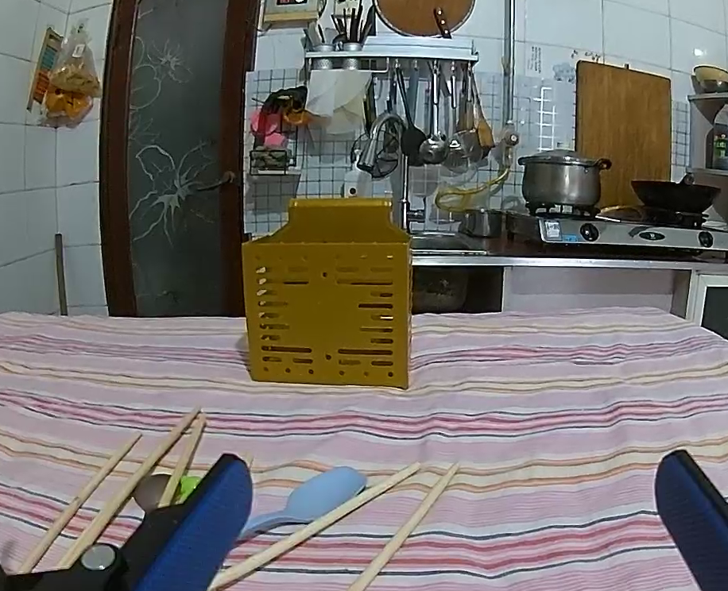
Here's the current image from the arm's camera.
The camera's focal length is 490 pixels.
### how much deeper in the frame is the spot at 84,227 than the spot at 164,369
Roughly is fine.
Roughly 4 feet.

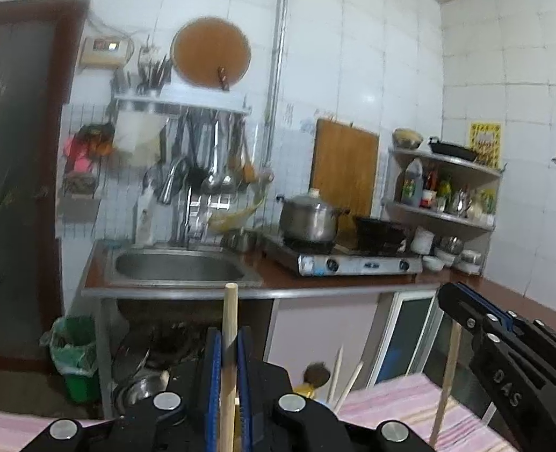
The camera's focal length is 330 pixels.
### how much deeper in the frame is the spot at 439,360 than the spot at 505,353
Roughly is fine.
Roughly 4 feet.

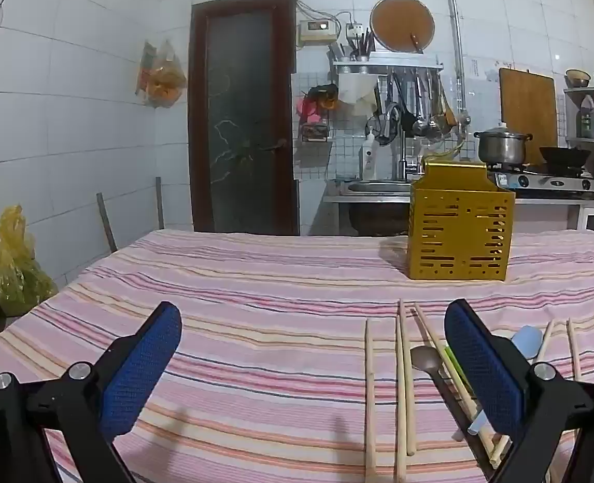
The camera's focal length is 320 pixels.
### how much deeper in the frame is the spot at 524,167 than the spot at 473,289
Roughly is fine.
Roughly 3 feet.

